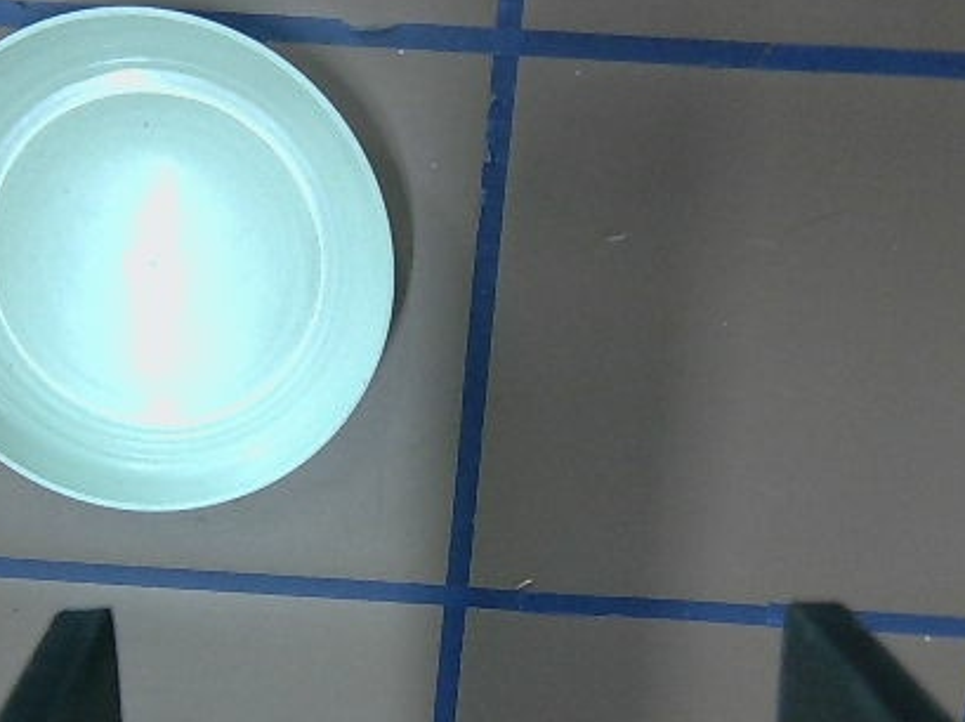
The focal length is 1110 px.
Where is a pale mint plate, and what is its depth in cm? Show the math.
Position in the image: (142, 234)
Edges: (141, 10), (141, 508)
Apparent size = 508 − 10 = 498 px
Actual size ≈ 19.9 cm
Distance from the camera = focal length × actual size ÷ apparent size = 1110 × 19.9 ÷ 498 = 44.4 cm
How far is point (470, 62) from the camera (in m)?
0.429
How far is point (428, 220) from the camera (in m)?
0.447
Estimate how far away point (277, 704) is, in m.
0.511
